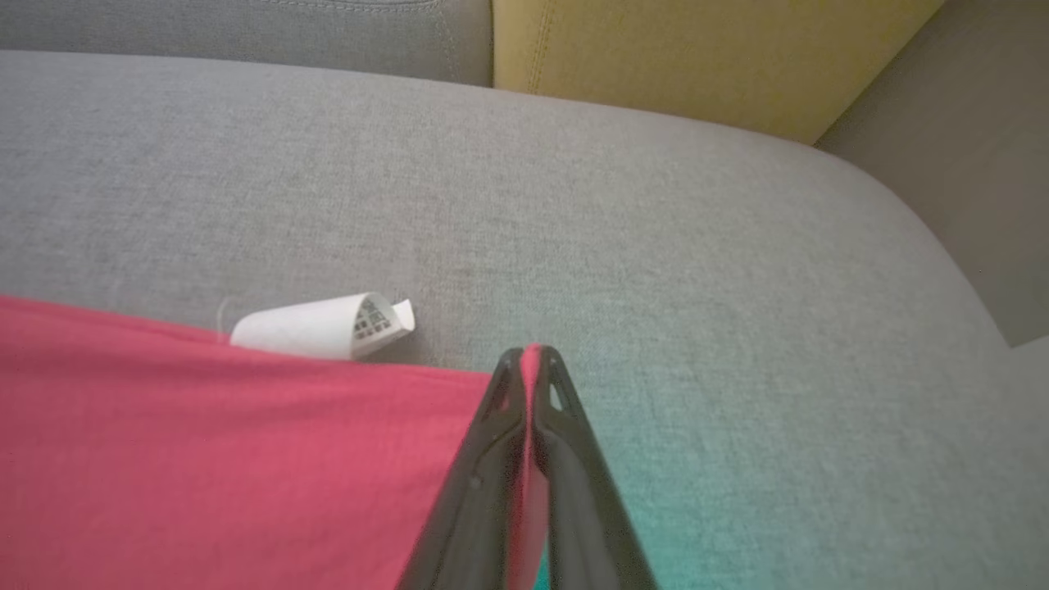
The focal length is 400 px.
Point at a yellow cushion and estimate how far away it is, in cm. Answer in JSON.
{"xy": [756, 64], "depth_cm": 29.0}
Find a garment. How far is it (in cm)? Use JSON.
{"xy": [216, 465], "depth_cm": 9.7}
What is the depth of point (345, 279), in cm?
12.9
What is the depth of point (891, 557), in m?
0.124
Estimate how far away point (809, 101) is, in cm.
32.3
